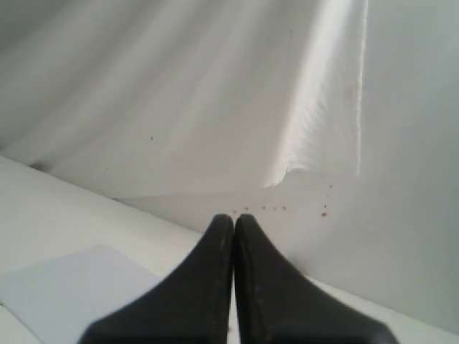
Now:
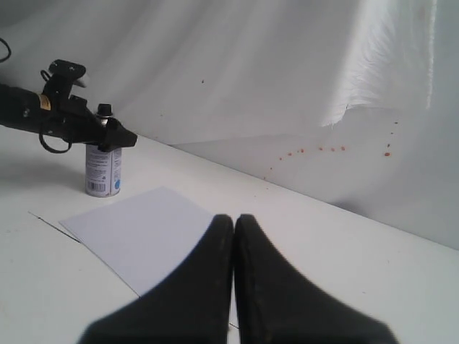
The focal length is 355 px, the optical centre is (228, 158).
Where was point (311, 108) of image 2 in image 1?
[255, 169]
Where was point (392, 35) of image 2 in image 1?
[325, 108]
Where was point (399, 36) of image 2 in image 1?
[331, 110]
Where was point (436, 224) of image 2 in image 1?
[368, 284]
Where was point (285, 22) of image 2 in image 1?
[232, 89]
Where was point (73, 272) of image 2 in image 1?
out of view
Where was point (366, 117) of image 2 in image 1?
[304, 180]
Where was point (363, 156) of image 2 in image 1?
[302, 216]
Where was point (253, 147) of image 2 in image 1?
[199, 203]
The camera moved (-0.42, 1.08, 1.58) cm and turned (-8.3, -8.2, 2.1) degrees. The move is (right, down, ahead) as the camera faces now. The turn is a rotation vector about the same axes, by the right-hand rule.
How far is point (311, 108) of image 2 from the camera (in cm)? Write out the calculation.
Same point in image 1: (255, 169)
Lens distortion: small
With the camera's turn undone = (255, 169) rotated by (8.3, 8.2, -2.1) degrees = (307, 115)
Parallax in y = 115 - 108 = 7 px, too small to triangulate
Depth by eye: about 66.3 cm
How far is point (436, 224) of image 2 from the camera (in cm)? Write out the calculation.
Same point in image 1: (368, 284)
Lens distortion: small
With the camera's turn undone = (368, 284) rotated by (8.3, 8.2, -2.1) degrees = (427, 229)
Parallax in x = 427 - 436 = -9 px, too small to triangulate
Depth by eye: about 66.2 cm
